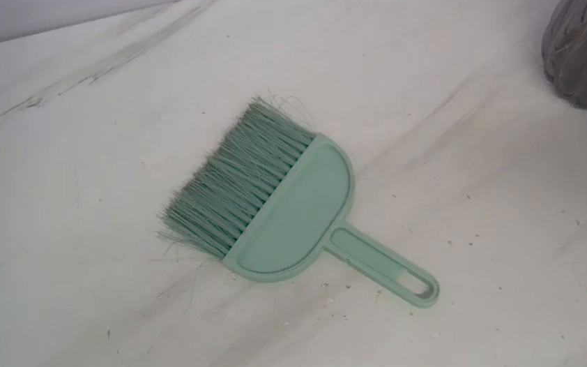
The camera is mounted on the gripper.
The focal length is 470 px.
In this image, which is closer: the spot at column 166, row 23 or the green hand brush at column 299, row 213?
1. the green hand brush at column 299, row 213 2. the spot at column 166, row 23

1. the green hand brush at column 299, row 213

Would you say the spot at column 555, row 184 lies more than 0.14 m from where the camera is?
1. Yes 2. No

1. Yes

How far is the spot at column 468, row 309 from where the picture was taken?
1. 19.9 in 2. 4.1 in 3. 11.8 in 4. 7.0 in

3. 11.8 in

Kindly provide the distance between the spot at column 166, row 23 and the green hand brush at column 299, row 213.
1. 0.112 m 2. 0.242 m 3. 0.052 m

2. 0.242 m

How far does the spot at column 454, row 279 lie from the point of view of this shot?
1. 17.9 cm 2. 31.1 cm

2. 31.1 cm

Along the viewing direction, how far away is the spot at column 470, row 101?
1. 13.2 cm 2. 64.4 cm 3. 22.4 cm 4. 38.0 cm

4. 38.0 cm

